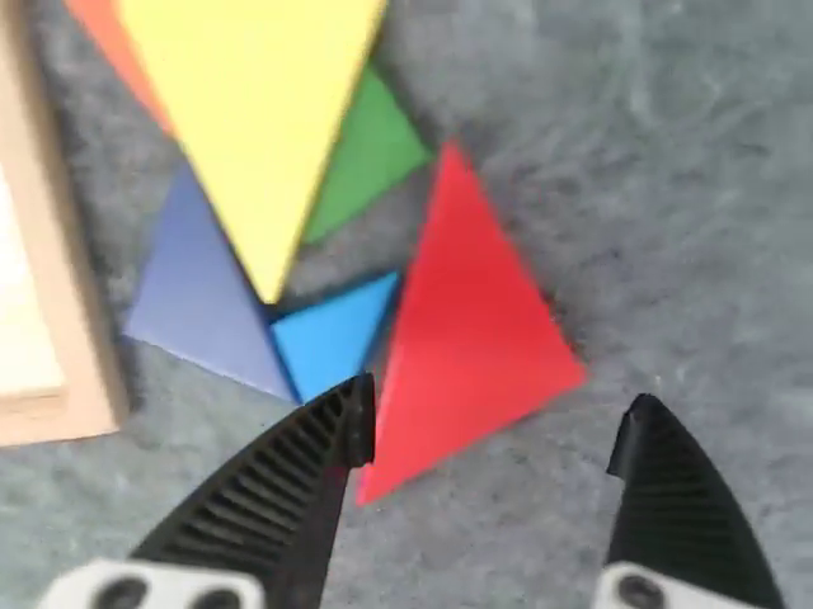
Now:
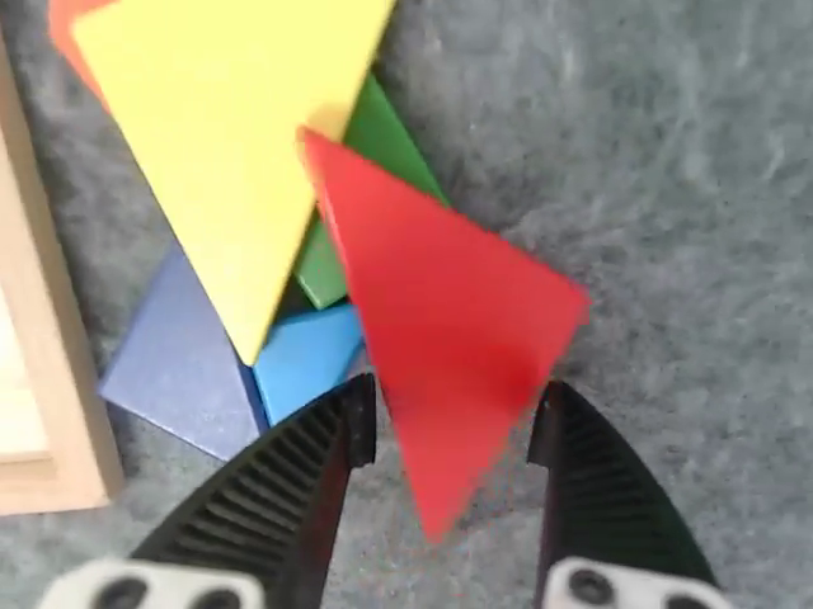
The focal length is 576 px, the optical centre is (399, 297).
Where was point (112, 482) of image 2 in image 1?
[120, 412]
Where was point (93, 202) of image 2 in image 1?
[97, 151]
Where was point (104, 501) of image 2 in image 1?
[113, 429]
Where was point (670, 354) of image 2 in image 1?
[623, 279]
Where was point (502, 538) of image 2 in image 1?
[478, 456]
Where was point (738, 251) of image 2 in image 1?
[680, 181]
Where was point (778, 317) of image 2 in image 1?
[719, 241]
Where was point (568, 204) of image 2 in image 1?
[526, 142]
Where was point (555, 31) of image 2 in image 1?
out of view
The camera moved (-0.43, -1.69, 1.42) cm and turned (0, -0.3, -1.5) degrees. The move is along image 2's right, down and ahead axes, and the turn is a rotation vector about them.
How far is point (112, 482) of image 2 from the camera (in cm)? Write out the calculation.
In image 1: (120, 412)
Lens distortion: small
Without the rotation = (120, 412) rotated by (0, 0.3, 1.5) degrees = (121, 404)
Parallax in y = 404 - 482 = -78 px
Pixels from centre = 404 - 297 = 107 px
Depth = (focal length · move down - pixels from centre · move ahead) / parallax = (576 · (-1.69) - 107 · 1.42) / (-78) = (-973.44 - 151.94) / (-78) = -1125.38 / (-78) = 14.4 cm
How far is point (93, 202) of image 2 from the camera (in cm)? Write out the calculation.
In image 1: (97, 151)
Lens distortion: small
Without the rotation = (97, 151) rotated by (0, 0.3, 1.5) degrees = (105, 144)
Parallax in y = 144 - 202 = -58 px
Pixels from centre = 144 - 297 = -153 px
Depth = (focal length · move down - pixels from centre · move ahead) / parallax = (576 · (-1.69) - (-153) · 1.42) / (-58) = (-973.44 - (-217.26)) / (-58) = -756.18 / (-58) = 13.0 cm
